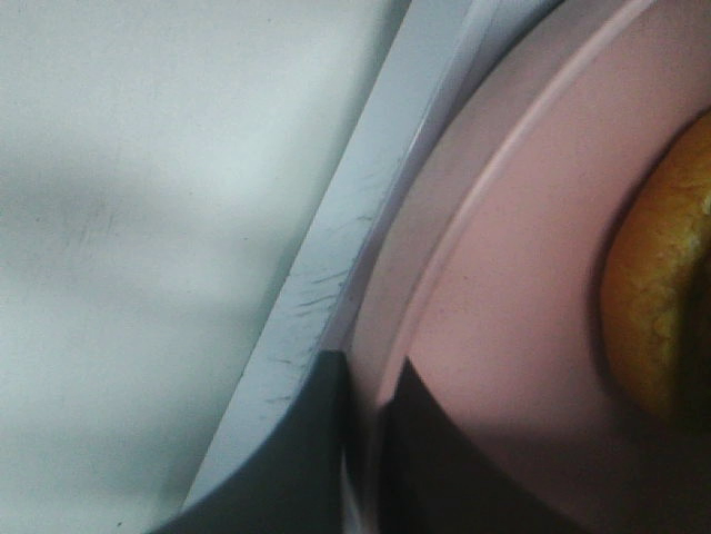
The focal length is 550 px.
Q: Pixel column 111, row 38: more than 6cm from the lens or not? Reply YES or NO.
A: YES
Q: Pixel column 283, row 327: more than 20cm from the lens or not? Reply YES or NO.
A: NO
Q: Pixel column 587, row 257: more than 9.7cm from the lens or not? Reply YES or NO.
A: YES
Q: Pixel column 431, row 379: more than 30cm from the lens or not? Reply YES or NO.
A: NO
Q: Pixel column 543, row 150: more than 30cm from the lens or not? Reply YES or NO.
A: NO
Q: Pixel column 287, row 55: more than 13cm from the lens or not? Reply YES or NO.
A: YES
